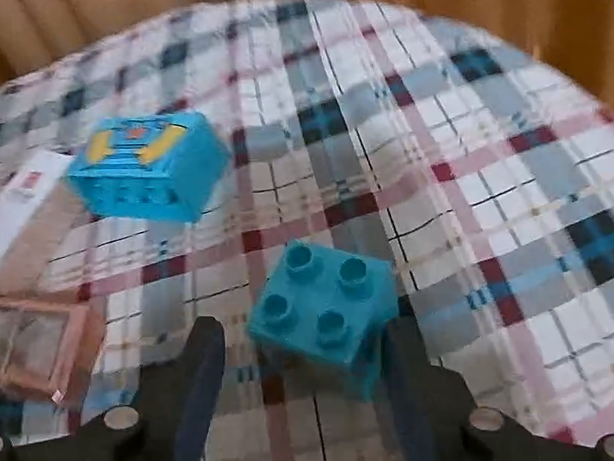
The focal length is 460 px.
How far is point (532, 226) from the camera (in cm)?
15.0
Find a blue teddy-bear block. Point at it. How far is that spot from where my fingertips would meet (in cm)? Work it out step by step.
Where the fingertips would meet: at (303, 336), depth ≈ 12.9 cm
Blue teddy-bear block: at (153, 168), depth ≈ 18.3 cm
Forward = object depth - fingertip depth = 18.3 - 12.9 = 5.4 cm
Right of the fingertips ≈ -6.1 cm
Down from the fingertips ≈ -5.3 cm
Distance = √(forward² + right² + down²) = √(5.4² + (-6.1)² + (-5.3)²) = 9.7 cm
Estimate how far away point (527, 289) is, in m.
0.138
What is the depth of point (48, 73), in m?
0.330
